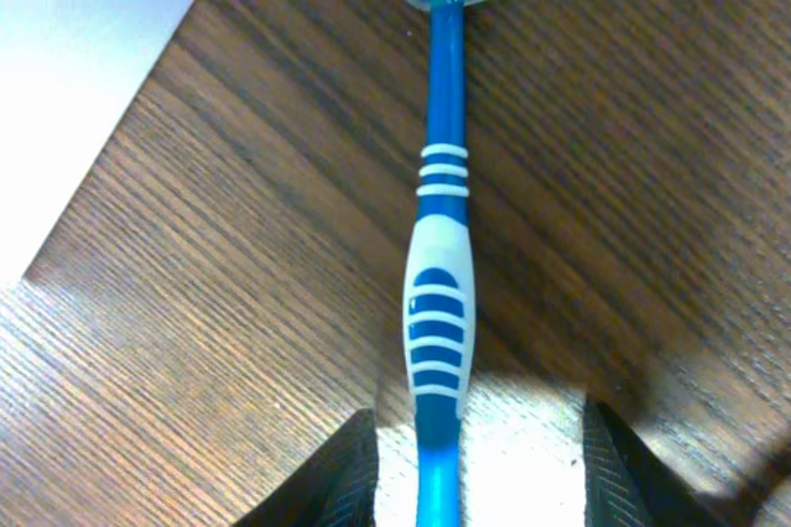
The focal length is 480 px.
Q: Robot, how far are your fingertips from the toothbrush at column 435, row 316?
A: The toothbrush at column 435, row 316 lies roughly 2.8 centimeters from the fingertips.
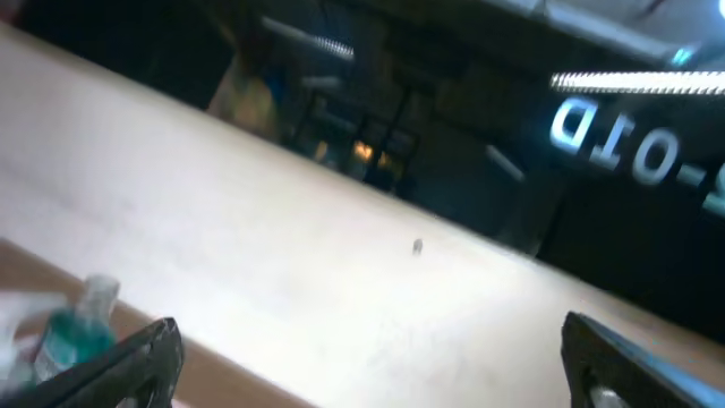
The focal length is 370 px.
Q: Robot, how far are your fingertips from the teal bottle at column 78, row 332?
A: The teal bottle at column 78, row 332 lies roughly 36.1 centimeters from the fingertips.
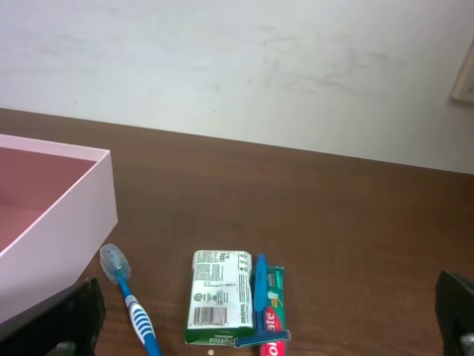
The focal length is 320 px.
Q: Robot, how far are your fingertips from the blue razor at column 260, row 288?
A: The blue razor at column 260, row 288 lies roughly 19.4 centimeters from the fingertips.
